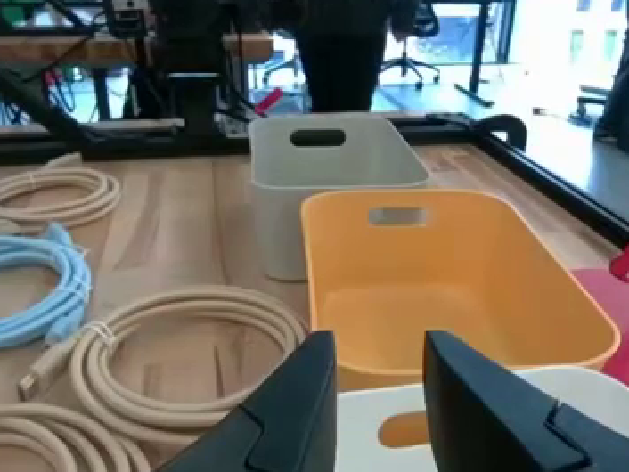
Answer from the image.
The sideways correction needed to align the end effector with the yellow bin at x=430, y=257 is 6 cm right.
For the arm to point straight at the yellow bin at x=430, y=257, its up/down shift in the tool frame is 9 cm down.
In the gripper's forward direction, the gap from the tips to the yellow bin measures 32 cm.
